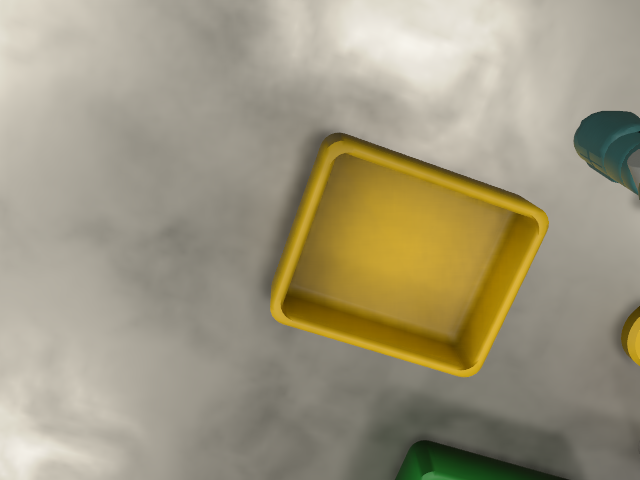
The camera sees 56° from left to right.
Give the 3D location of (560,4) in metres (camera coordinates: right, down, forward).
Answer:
(0.121, -0.118, 0.305)

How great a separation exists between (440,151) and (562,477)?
233 millimetres

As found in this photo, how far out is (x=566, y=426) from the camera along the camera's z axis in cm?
38.3

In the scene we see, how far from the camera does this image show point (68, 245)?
330 millimetres

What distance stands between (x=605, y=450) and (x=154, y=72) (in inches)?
13.99

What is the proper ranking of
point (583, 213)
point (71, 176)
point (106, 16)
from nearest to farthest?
1. point (106, 16)
2. point (71, 176)
3. point (583, 213)

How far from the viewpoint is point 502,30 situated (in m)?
0.308

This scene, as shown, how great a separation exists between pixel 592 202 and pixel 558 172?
0.027 metres

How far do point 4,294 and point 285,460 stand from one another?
19.2cm

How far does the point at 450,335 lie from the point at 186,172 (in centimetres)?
17.6

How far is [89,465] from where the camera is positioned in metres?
0.373

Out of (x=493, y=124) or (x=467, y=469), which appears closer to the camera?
(x=493, y=124)

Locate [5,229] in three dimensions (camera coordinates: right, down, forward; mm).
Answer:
(-168, -6, 325)

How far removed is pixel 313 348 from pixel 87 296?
131 mm

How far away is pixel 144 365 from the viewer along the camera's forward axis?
0.354 metres

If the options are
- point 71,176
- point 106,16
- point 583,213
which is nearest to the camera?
point 106,16

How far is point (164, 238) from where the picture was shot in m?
0.331

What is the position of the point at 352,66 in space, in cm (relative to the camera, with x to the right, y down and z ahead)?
(1.7, -8.8, 30.9)

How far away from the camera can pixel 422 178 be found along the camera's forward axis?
0.294m

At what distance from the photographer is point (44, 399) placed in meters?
0.357

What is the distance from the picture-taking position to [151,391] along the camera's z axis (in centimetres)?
35.9

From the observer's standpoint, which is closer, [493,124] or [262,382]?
[493,124]

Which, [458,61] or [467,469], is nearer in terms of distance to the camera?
[458,61]
